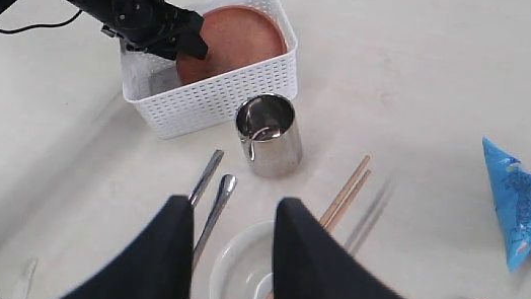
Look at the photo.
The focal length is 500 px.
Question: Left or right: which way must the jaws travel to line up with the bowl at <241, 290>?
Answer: Confirmed: right.

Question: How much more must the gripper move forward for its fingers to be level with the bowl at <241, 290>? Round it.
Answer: Estimated 0.29 meters.

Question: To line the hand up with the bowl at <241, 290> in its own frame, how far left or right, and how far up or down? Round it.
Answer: Move 0.02 meters to the right and 0.26 meters down.

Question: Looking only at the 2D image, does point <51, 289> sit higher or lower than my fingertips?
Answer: Point <51, 289> is lower in the 2D image.

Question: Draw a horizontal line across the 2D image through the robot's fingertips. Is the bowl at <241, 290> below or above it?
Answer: In the 2D image, the bowl at <241, 290> is below the robot's fingertips.

